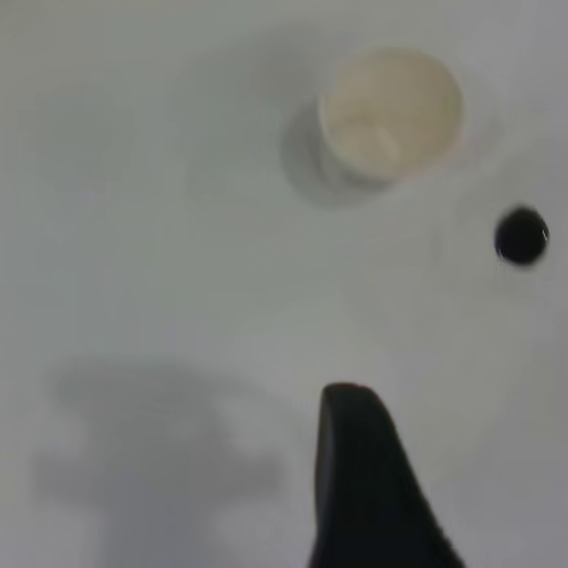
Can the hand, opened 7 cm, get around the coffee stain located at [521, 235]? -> yes
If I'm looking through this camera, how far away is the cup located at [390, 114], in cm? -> 60.9
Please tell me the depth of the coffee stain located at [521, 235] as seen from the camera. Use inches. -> 24.2
